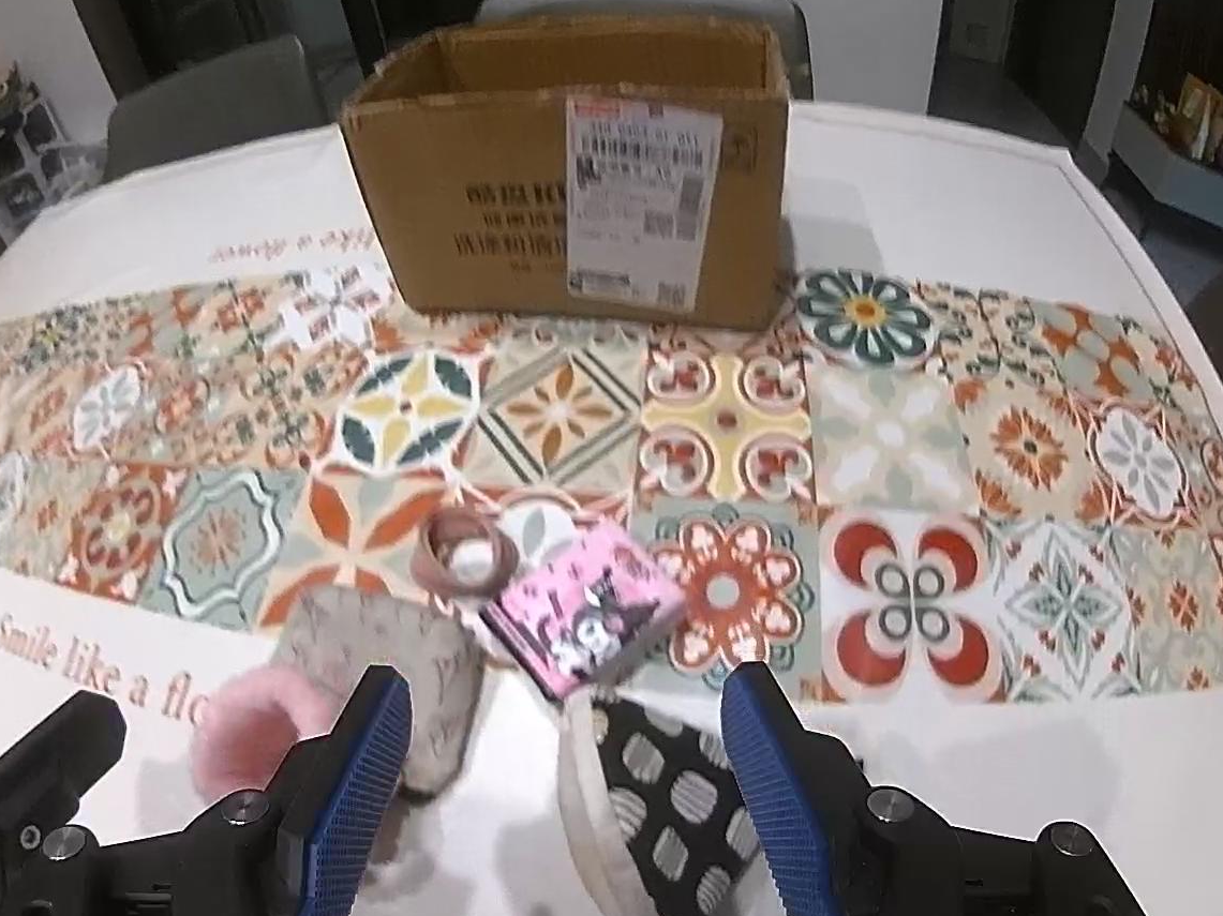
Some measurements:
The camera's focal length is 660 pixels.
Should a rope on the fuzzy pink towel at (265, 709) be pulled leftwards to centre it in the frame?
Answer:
no
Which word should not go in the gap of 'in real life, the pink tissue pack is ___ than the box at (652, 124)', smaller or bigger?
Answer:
bigger
